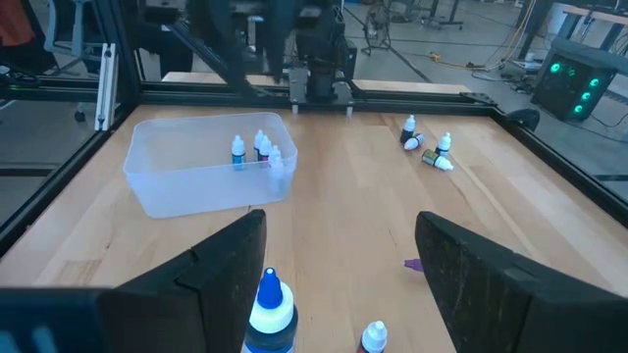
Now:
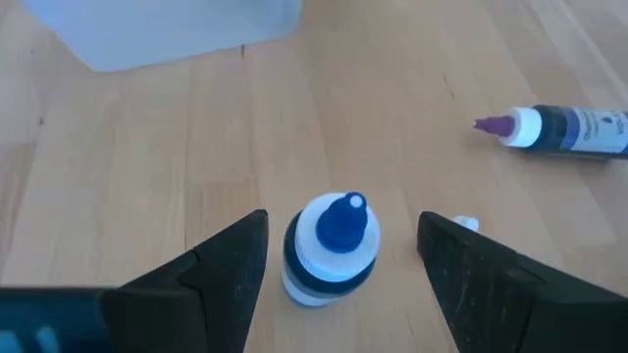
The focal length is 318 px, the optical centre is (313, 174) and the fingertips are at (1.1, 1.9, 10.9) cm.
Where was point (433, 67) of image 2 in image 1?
[379, 223]
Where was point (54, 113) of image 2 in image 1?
[117, 241]
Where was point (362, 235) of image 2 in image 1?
[281, 295]
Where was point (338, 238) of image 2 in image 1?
[267, 298]
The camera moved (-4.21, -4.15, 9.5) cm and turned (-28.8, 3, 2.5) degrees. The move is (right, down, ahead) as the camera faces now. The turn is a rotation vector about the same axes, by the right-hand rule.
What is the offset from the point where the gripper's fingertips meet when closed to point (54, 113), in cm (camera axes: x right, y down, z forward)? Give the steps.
Same point in image 1: (117, 241)
Lens distortion: small
Corrected for the turn = (117, 241) rotated by (28.8, -3, -2.5) degrees = (89, 86)
Disparity in x = 89 - 54 = 35 px
Pixels from centre = 89 - 313 = -224 px
Depth = (focal length * move right - pixels from centre * move ahead) / disparity = (318 * (-4.21) - (-224) * 9.5) / 35 = (-1338.78 - (-2128)) / 35 = 789.22 / 35 = 22.5 cm
Right of the camera ≈ -18.6 cm
Down from the camera ≈ -4.4 cm
From the fingertips = (right, down, depth) - fingertips = (-18.6, -4.4, 22.5) - (1.1, 1.9, 10.9) = (-19.7, -6.3, 11.6) cm
If I closed now, would that point be between the fingertips? no
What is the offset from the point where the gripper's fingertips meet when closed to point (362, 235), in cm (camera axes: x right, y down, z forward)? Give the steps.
Same point in image 1: (281, 295)
Lens distortion: small
Corrected for the turn = (281, 295) rotated by (28.8, -3, -2.5) degrees = (268, 131)
Disparity in y = 131 - 235 = -104 px
Pixels from centre = 131 - 174 = -43 px
Depth = (focal length * move down - pixels from centre * move ahead) / disparity = (318 * (-4.15) - (-43) * 9.5) / (-104) = (-1319.7 - (-408.5)) / (-104) = -911.2 / (-104) = 8.8 cm
Right of the camera = (x - centre x) * depth / focal length = (362 - 313) * 8.8 / 318 = 1.4 cm
Down from the camera = (y - centre y) * depth / focal length = (235 - 174) * 8.8 / 318 = 1.7 cm
From the fingertips = (right, down, depth) - fingertips = (1.4, 1.7, 8.8) - (1.1, 1.9, 10.9) = (0.3, -0.2, -2.1) cm
If I closed now, would that point be between the fingertips? yes
